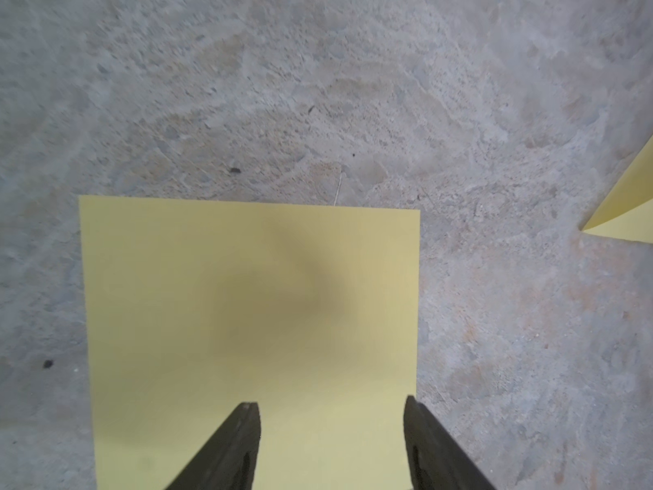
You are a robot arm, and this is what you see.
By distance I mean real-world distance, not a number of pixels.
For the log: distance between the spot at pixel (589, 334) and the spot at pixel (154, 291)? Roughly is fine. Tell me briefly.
About 259 mm, straight-line.
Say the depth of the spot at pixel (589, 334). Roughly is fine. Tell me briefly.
Looks like 180 mm.
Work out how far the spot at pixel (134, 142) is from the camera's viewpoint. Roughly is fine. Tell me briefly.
About 102 mm.
